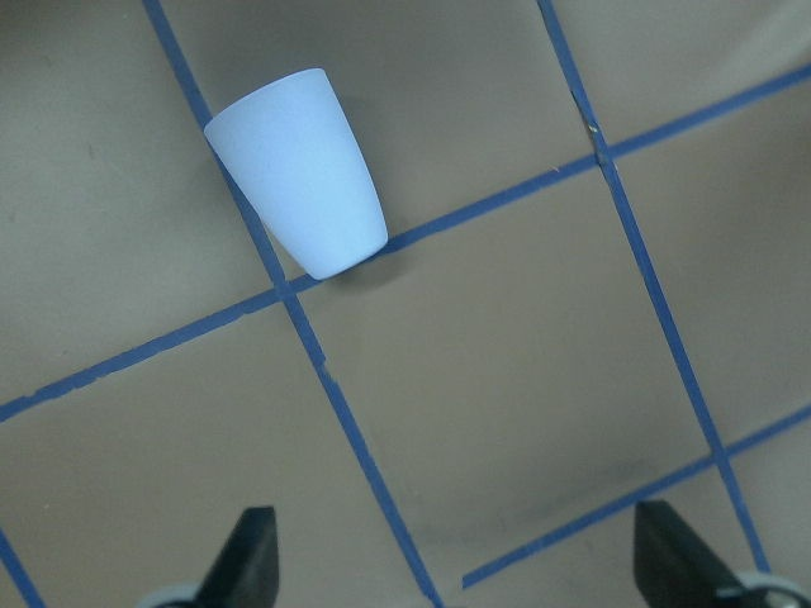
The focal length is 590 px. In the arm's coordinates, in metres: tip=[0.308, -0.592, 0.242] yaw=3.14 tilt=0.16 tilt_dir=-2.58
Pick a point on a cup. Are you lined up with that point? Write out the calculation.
Cup: at (283, 139)
Where the gripper would land: (377, 380)
Error right in the picture: about -0.053 m
Error up in the picture: about 0.144 m
Picture right, in the arm's axes = (cos(yaw), sin(yaw)) = (cos(3.14), sin(3.14)) = (-1.000, 0.002)
Picture up, in the arm's axes = (-sin(yaw), cos(yaw)) = (-0.002, -1.000)
Move = error right * picture right + error up * picture up = -0.053 * (-1.000, 0.002) + 0.144 * (-0.002, -1.000) = (0.053, -0.144) m
Goal = tip + move = (0.308, -0.592) + (0.053, -0.144) = (0.361, -0.736) m
Distance to move = sqrt(0.053^2 + (-0.144)^2) = 0.153 m
Lined up (within 0.02 m)? 0.153 >= 0.02, so no
